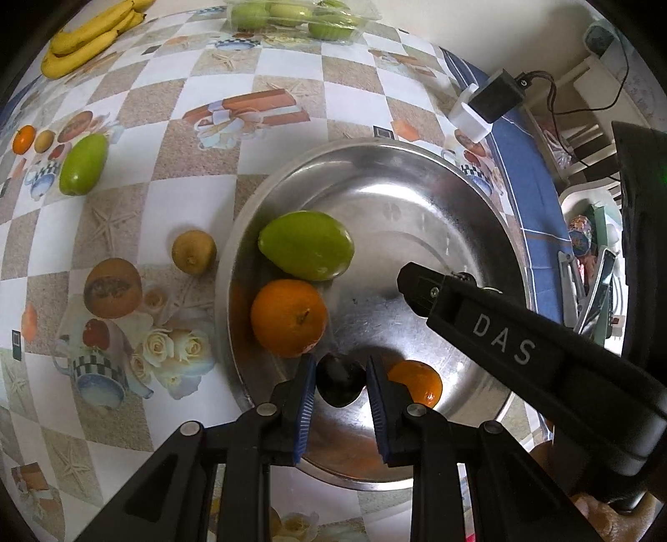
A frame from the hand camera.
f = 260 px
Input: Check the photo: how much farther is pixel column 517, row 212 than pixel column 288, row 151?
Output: 8.0 centimetres
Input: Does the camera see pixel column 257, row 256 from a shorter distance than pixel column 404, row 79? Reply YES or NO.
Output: YES
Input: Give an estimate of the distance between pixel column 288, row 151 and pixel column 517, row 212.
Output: 26.8 centimetres
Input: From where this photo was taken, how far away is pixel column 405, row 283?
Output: 13.8 centimetres
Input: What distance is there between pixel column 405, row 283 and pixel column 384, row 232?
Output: 5.6 centimetres
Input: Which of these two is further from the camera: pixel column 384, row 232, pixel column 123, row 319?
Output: Pixel column 384, row 232
